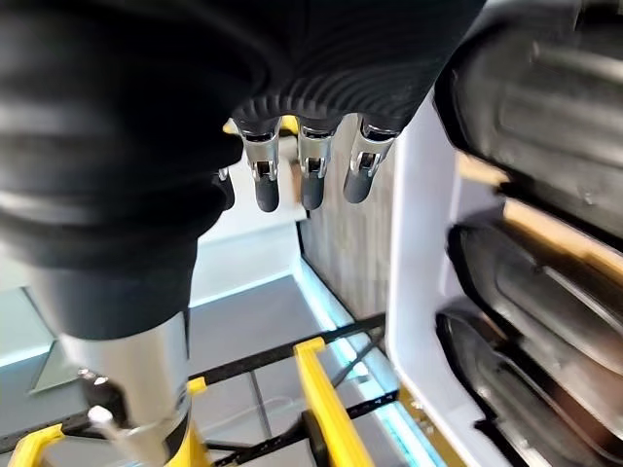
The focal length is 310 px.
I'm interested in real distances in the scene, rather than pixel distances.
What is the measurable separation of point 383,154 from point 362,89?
0.204 feet

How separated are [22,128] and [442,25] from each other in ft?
0.245

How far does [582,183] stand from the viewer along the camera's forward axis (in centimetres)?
25.7

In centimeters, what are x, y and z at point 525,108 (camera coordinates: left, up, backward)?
(-20.5, 12.5, -27.5)

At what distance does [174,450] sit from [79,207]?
2.95 inches

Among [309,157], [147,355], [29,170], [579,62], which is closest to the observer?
[29,170]

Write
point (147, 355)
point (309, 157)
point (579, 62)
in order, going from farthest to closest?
1. point (579, 62)
2. point (309, 157)
3. point (147, 355)

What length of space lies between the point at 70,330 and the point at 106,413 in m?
0.025

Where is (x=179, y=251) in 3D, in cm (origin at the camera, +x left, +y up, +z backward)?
(2.4, -0.1, -6.2)

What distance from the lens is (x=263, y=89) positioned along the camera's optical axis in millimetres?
66

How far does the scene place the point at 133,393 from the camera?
0.072m

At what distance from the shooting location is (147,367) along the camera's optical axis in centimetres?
7.1

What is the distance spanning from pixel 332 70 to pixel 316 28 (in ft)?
0.039

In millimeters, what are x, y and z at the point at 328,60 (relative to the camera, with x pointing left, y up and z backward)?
(-7, 39, -64)

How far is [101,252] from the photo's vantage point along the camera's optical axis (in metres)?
0.053

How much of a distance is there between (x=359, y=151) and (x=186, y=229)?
0.096 meters

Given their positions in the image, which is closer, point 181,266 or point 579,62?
point 181,266

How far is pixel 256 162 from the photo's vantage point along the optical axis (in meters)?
0.150

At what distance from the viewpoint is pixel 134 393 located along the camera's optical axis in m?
0.072

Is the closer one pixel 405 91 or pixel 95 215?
pixel 95 215

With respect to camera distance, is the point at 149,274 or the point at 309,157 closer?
the point at 149,274

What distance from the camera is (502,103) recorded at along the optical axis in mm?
292

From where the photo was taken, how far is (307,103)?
7.7cm
